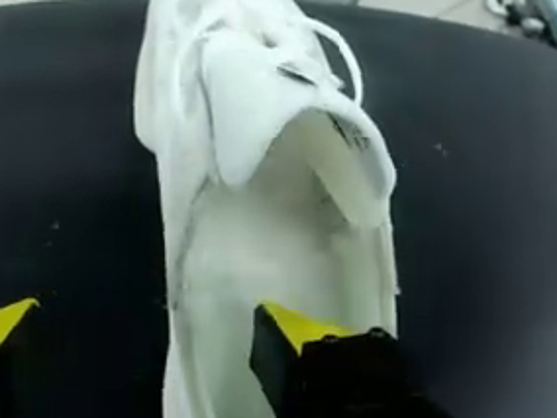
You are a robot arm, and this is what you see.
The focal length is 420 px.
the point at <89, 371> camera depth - 18.8 cm
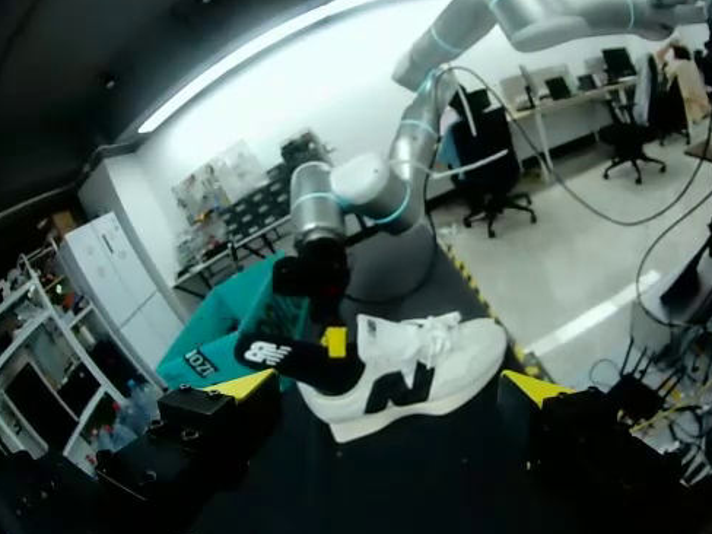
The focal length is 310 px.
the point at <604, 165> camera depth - 227.7 cm
